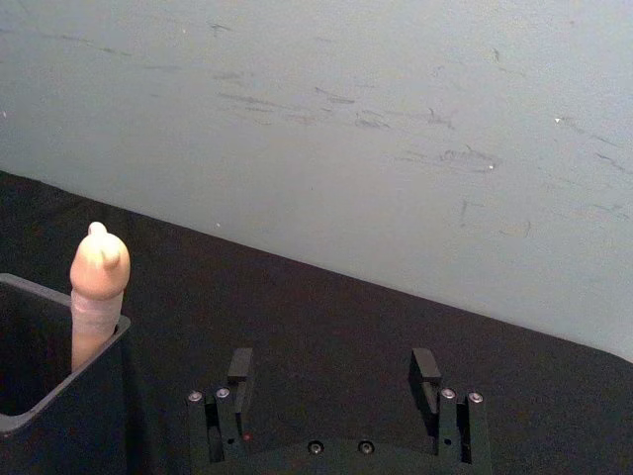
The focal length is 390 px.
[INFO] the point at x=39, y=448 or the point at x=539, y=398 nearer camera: the point at x=39, y=448
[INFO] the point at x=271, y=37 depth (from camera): 35.5 centimetres
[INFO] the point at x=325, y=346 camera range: 33.5 centimetres
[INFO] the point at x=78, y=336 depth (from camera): 13.4 centimetres
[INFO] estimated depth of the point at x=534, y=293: 40.2 centimetres
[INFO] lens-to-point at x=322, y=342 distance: 33.8 centimetres
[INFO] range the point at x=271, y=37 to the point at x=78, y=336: 31.3 centimetres
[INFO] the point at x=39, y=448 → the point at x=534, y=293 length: 42.2 centimetres
